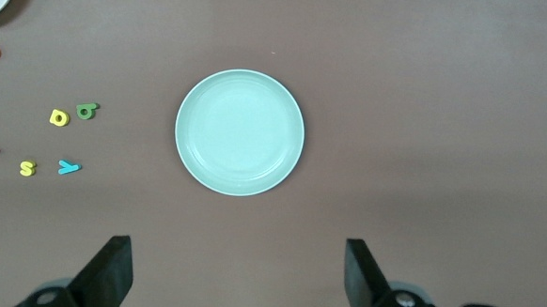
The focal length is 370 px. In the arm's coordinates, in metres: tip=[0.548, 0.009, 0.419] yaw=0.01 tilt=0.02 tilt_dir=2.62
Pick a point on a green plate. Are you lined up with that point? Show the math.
Green plate: pixel (239, 131)
Spot straight below the gripper: (261, 124)
Offset right in the picture ≈ -0.036 m
Offset up in the picture ≈ -0.011 m
Picture right, in the arm's axes = (cos(yaw), sin(yaw)) = (cos(0.01), sin(0.01)) = (1.000, 0.010)
Picture up, in the arm's axes = (-sin(yaw), cos(yaw)) = (-0.010, 1.000)
Move = offset right × picture right + offset up × picture up = -0.036 × (1.000, 0.010) + (-0.011) × (-0.010, 1.000) = (-0.036, -0.011) m
New position = tip + move = (0.548, 0.009) + (-0.036, -0.011) = (0.512, -0.002) m
Distance to move = √((-0.036)² + (-0.011)²) = 0.038 m
Lined up (within 0.02 m)? 0.038 ≥ 0.02, so no
